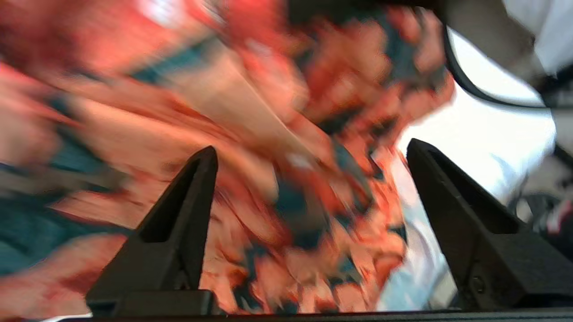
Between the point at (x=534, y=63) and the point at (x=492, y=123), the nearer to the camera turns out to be the point at (x=492, y=123).
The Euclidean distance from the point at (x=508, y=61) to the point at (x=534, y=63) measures 8.7 centimeters.
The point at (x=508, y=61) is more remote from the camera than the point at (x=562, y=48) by 20.4 centimeters.
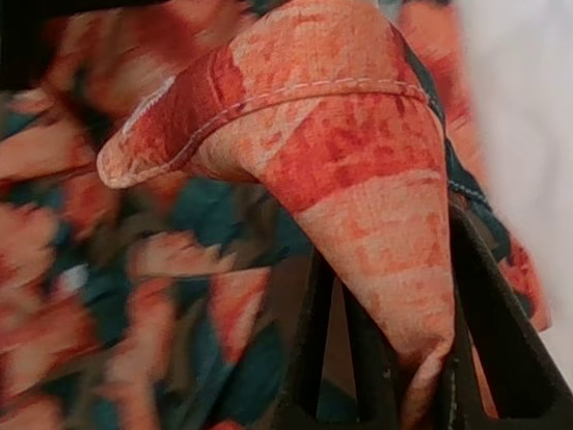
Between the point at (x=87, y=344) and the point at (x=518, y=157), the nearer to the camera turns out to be the point at (x=518, y=157).
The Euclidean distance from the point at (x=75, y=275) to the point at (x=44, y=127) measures 10.3 centimeters.
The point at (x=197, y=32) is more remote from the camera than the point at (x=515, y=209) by 8.3 centimeters.
